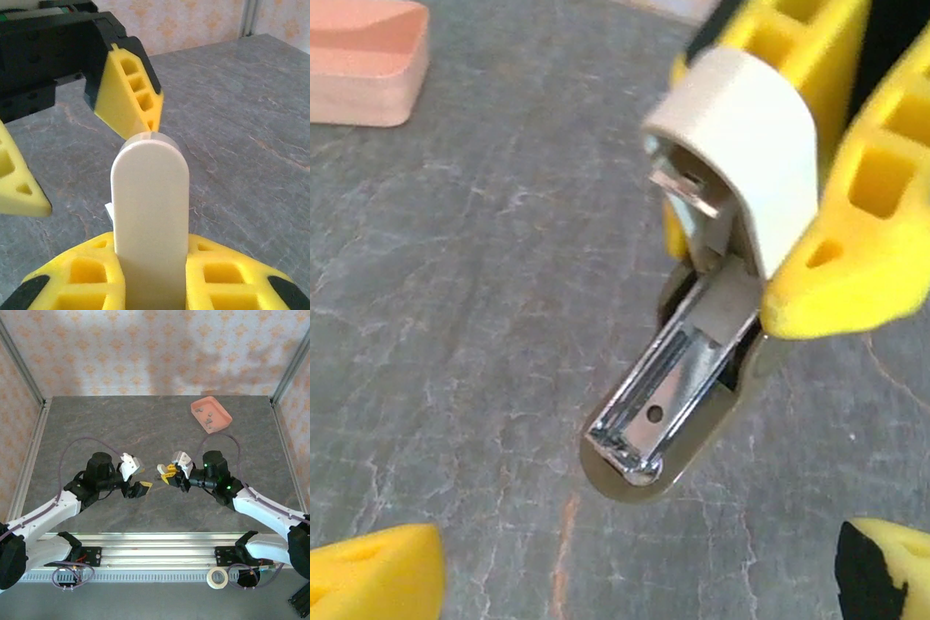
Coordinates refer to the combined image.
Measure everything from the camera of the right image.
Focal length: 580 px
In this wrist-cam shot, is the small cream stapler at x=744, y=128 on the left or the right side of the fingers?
Right
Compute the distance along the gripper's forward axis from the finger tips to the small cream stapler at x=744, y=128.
1.1cm
